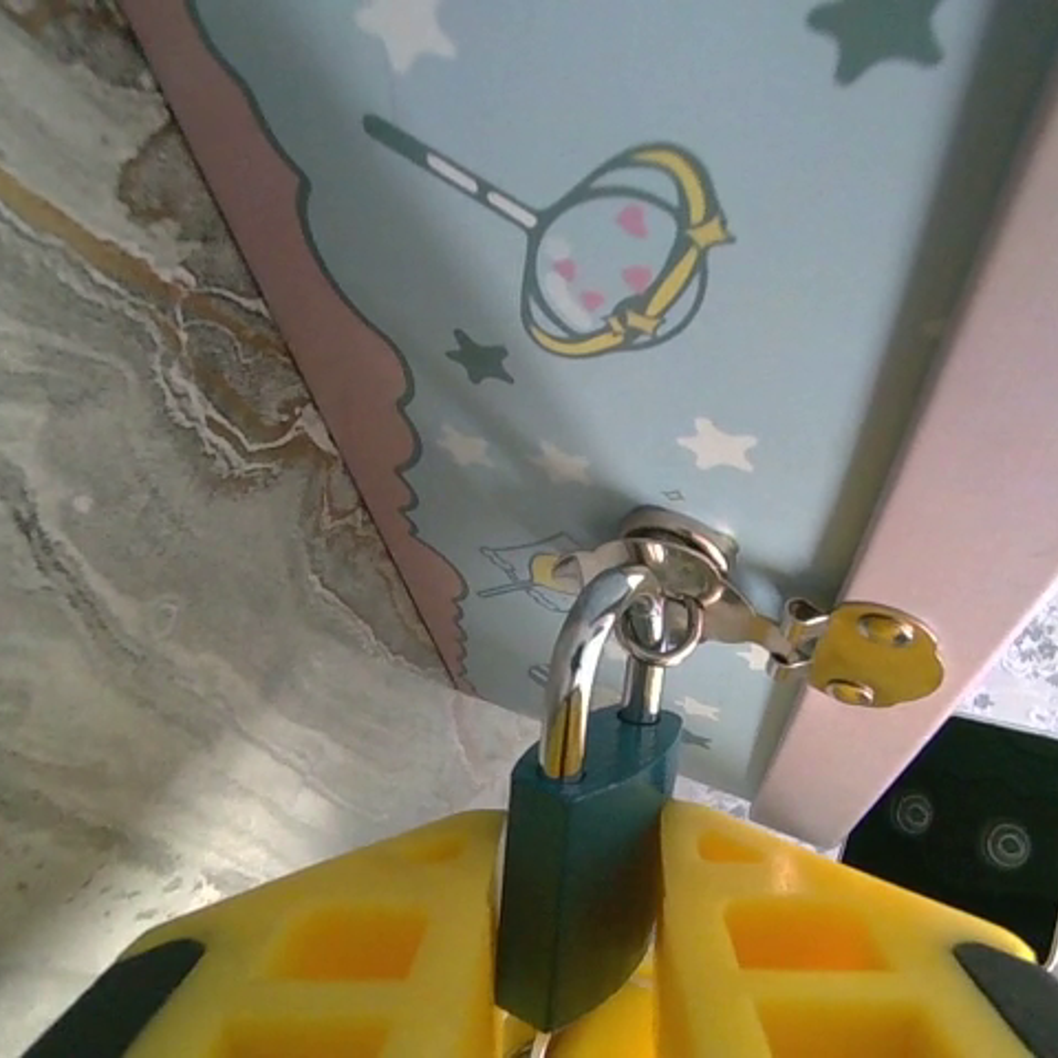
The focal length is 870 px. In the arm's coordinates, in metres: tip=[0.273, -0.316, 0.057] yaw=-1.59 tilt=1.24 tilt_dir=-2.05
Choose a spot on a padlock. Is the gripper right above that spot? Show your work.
Padlock: at (589, 847)
Spot straight below the gripper: (245, 728)
Error right in the image ≈ -0.003 m
Error up in the image ≈ 0.015 m (as if seen from straight overhead; perspective puts the point's pixel below the landing spot)
Image right, in the arm's axes = (cos(yaw), sin(yaw)) = (cos(-1.59), sin(-1.59)) = (-0.019, -1.000)
Image up, in the arm's axes = (-sin(yaw), cos(yaw)) = (1.000, -0.019)
Move = error right × image right + error up × image up = -0.003 × (-0.019, -1.000) + 0.015 × (1.000, -0.019) = (0.015, 0.003) m
Target = tip + move = (0.273, -0.316) + (0.015, 0.003) = (0.288, -0.313) m
Distance to move = √(0.015² + 0.003²) = 0.015 m
Lined up (within 0.02 m)? 0.015 < 0.02, so yes
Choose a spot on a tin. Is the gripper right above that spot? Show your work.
Tin: at (728, 265)
Spot straight below the gripper: (245, 728)
Error right in the image ≈ 0.021 m
Error up in the image ≈ 0.060 m
Image right, in the arm's axes = (cos(yaw), sin(yaw)) = (cos(-1.59), sin(-1.59)) = (-0.019, -1.000)
Image up, in the arm's axes = (-sin(yaw), cos(yaw)) = (1.000, -0.019)
Move = error right × image right + error up × image up = 0.021 × (-0.019, -1.000) + 0.060 × (1.000, -0.019) = (0.060, -0.022) m
Target = tip + move = (0.273, -0.316) + (0.060, -0.022) = (0.333, -0.338) m
Distance to move = √(0.060² + (-0.022)²) = 0.064 m
Lined up (within 0.02 m)? 0.064 ≥ 0.02, so no
